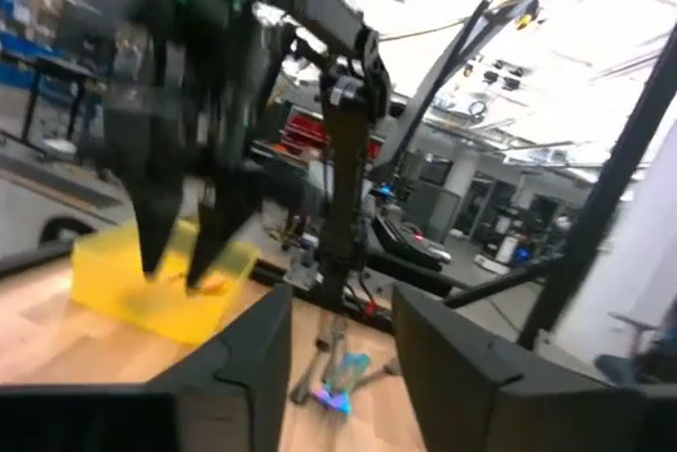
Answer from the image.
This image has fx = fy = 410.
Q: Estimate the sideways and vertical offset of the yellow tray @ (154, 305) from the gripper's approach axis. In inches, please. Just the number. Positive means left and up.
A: 7.3, -7.2
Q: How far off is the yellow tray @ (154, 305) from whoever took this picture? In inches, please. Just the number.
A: 18.1
